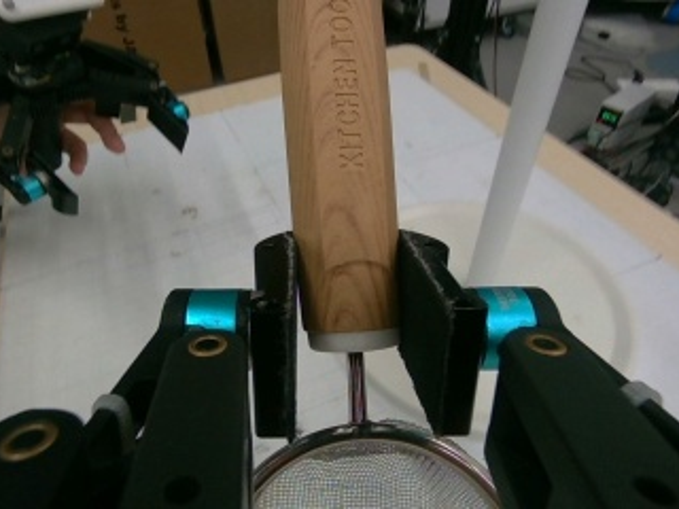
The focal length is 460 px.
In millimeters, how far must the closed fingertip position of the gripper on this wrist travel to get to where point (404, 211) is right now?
310

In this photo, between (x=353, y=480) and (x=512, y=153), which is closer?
(x=353, y=480)

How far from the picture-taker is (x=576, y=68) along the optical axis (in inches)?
78.58

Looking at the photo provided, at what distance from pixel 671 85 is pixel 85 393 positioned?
2.21 meters

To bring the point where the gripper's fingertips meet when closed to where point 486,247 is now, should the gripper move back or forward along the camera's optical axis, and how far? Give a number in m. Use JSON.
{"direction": "forward", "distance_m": 0.190}

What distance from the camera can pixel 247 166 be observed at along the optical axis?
0.48 metres

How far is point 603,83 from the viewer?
1.90m

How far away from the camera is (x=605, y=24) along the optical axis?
2300mm

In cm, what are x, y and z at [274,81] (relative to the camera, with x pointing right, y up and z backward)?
(-9.2, 24.5, -64.5)

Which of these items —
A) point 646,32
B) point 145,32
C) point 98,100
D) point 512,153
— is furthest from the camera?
point 646,32

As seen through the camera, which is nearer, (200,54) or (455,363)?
(455,363)

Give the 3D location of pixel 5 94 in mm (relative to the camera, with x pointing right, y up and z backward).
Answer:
(-211, 101, -271)

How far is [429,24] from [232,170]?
5.935ft

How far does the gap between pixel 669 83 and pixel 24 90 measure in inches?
87.06

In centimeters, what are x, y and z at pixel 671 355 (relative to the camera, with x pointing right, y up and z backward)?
(21.8, -6.7, -32.3)

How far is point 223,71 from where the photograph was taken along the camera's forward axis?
74.57 inches

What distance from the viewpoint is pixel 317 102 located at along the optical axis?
0.08 m

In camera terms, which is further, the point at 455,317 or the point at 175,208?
the point at 175,208

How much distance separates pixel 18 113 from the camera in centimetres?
26.8

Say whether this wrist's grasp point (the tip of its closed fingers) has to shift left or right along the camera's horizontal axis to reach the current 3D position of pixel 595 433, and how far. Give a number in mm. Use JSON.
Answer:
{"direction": "right", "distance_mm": 28}

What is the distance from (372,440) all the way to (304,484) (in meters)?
0.02

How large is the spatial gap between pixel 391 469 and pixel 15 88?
317 mm

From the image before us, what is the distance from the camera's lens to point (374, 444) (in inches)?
3.50

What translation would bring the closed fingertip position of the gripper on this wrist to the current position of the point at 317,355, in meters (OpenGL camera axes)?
(-0.015, -0.063, -0.207)

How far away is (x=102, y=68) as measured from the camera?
12.21 inches

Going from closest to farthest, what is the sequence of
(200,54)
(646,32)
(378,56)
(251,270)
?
(378,56)
(251,270)
(200,54)
(646,32)

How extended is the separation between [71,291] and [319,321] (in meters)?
0.35
